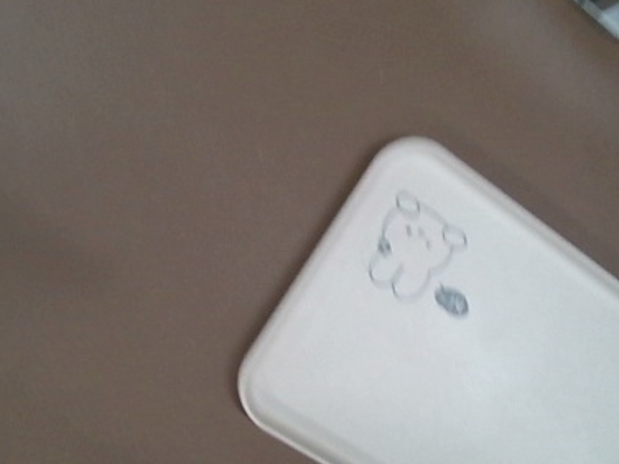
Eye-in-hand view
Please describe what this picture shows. A white, rounded-corner object resembling a tray or lid, decorated with a simple outlined cartoon animal and a small dark motif, rests on a plain brown surface.
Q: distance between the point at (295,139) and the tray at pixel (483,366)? 20.3 cm
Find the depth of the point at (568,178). 45.6 cm
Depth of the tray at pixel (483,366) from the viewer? 44.2 cm
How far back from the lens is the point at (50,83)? 38.8 cm
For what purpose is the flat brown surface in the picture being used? Supporting the object placed on it.
